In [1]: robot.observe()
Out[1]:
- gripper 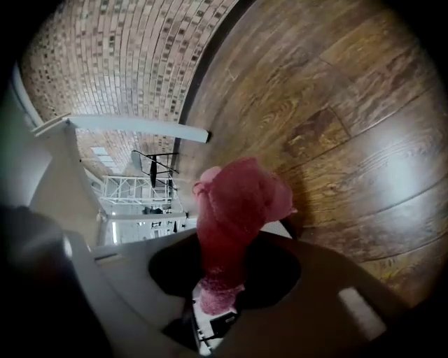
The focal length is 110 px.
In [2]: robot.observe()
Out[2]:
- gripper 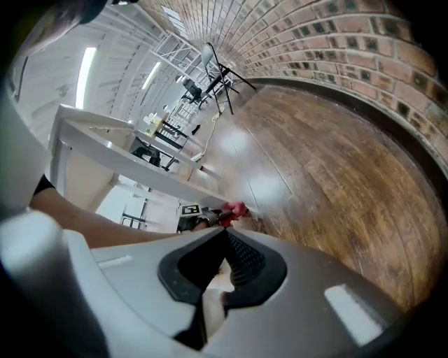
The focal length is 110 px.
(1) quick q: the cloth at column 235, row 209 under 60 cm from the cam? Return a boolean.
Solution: true
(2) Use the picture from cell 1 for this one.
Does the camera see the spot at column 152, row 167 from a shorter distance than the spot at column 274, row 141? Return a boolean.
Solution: false
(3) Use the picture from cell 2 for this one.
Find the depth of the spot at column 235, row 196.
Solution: I'd say 60.4 cm.
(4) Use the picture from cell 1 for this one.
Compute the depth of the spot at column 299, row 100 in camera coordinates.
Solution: It's roughly 14.3 cm from the lens.
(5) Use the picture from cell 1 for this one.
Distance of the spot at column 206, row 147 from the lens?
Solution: The depth is 52.4 cm.
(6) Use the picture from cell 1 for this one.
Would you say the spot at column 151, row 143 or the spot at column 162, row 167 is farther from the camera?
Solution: The spot at column 162, row 167.
